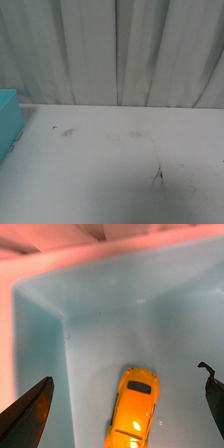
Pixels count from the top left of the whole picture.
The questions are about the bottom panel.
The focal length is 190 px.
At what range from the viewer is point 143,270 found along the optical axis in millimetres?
174

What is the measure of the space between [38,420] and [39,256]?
0.27 metres

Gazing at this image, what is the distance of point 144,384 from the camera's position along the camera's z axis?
20.5 cm

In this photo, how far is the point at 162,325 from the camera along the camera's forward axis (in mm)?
242

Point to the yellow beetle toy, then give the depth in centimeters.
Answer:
(133, 408), 19.5 centimeters

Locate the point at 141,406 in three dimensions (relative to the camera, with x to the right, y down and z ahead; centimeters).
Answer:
(3.1, 7.4, 19.5)

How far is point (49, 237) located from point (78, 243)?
1.59 inches

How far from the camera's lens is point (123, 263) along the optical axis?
16.0cm

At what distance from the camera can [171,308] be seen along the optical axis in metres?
0.25

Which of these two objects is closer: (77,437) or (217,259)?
(217,259)

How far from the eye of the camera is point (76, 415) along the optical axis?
0.23 meters

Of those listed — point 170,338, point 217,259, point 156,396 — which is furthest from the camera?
point 170,338

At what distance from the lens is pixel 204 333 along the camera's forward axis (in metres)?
0.23

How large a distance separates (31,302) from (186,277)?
168 millimetres

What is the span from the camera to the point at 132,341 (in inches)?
9.53

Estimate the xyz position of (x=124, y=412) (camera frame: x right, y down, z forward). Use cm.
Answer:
(1.4, 8.1, 19.6)

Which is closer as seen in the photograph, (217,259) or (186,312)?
(217,259)

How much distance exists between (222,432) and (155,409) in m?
0.14

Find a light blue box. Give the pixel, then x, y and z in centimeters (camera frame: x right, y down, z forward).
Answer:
(146,303), at (4.6, -4.3, 25.1)
